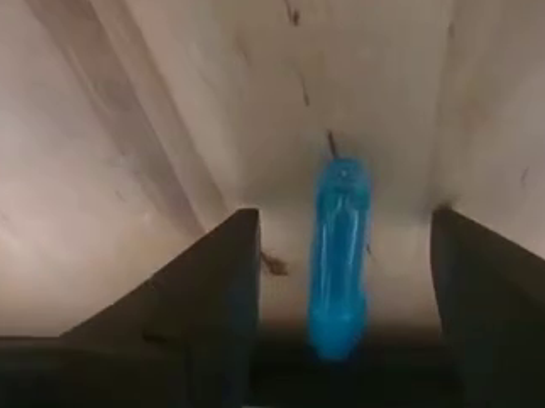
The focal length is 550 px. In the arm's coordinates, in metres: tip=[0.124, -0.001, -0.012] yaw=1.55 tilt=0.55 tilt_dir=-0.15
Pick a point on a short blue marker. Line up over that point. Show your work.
Short blue marker: pixel (337, 253)
Spot straight below the gripper: (352, 232)
Offset right in the image ≈ -0.003 m
Offset up in the image ≈ 0.000 m
Image right, in the arm's axes = (cos(yaw), sin(yaw)) = (cos(1.55), sin(1.55)) = (0.021, 1.000)
Image up, in the arm's axes = (-sin(yaw), cos(yaw)) = (-1.000, 0.021)
Move = offset right × image right + offset up × image up = -0.003 × (0.021, 1.000) + 0.000 × (-1.000, 0.021) = (0.000, -0.003) m
Target = tip + move = (0.124, -0.001) + (0.000, -0.003) = (0.124, -0.004) m
Distance to move = √(0.000² + (-0.003)²) = 0.003 m
Lined up to begin with (within 0.02 m)? 0.003 < 0.02, so yes
